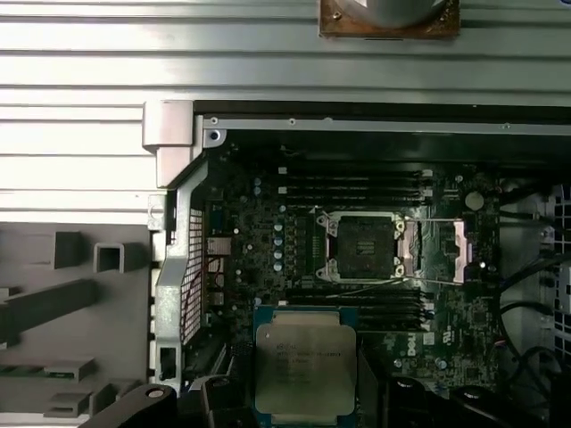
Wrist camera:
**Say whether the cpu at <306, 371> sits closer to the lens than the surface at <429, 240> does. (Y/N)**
Y

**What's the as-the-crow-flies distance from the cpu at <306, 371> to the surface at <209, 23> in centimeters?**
39.3

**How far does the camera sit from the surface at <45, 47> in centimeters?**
40.2

